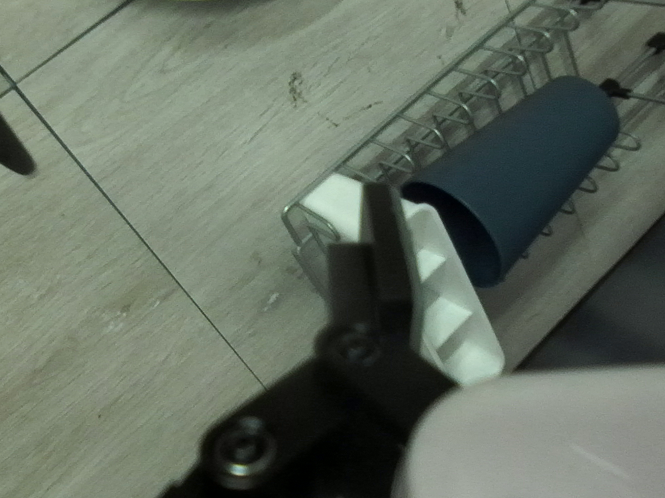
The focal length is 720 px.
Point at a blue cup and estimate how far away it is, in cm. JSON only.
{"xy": [520, 164], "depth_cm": 45.4}
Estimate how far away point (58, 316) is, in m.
0.411
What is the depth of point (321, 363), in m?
0.106
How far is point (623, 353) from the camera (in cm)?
66.4
